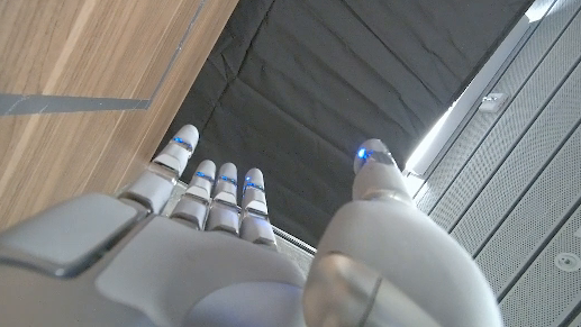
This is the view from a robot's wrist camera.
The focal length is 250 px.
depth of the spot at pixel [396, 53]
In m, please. 0.94
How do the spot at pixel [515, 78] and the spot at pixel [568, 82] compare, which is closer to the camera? spot at pixel [568, 82]
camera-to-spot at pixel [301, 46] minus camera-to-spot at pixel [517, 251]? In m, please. -0.42
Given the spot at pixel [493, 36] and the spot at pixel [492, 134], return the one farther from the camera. spot at pixel [492, 134]
